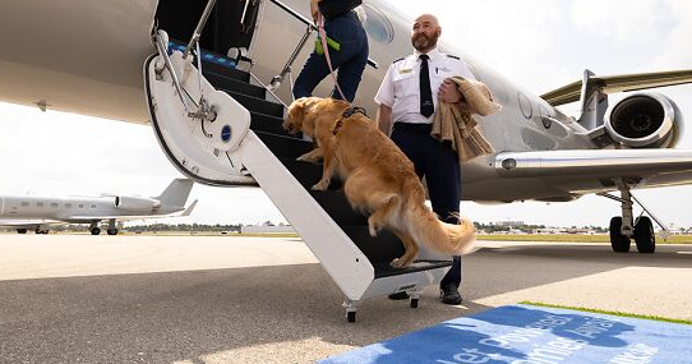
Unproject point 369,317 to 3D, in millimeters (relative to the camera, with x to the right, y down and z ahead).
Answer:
(138, 825, 3010)

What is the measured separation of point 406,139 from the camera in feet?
11.9

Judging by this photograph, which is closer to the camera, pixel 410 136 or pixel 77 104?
pixel 410 136

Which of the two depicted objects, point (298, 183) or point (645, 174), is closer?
point (298, 183)

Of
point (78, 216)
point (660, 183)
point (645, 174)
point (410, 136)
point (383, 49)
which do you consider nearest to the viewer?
point (410, 136)

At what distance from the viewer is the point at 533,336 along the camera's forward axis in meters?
2.51

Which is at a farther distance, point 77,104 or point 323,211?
point 77,104

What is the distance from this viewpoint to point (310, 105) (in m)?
3.41

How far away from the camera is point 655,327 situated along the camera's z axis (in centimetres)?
284

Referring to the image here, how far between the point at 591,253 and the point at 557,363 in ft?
34.4

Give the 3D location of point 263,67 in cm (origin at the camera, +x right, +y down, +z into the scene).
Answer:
(-86, -119, 492)

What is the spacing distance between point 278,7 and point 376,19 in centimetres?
209

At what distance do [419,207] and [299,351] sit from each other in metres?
1.01

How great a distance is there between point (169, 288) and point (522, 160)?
6466 mm

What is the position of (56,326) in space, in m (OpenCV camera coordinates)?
(-1.56, 0.78, 2.53)

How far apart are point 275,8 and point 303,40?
1.79 ft

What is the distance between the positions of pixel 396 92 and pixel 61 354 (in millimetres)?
2738

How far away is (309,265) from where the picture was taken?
6729 millimetres

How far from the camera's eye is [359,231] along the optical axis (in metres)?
3.15

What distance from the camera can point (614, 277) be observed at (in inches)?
226

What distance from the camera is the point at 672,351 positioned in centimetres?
230

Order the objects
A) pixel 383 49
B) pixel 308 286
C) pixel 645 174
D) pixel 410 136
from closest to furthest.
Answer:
1. pixel 410 136
2. pixel 308 286
3. pixel 383 49
4. pixel 645 174

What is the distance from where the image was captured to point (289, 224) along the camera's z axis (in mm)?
2869
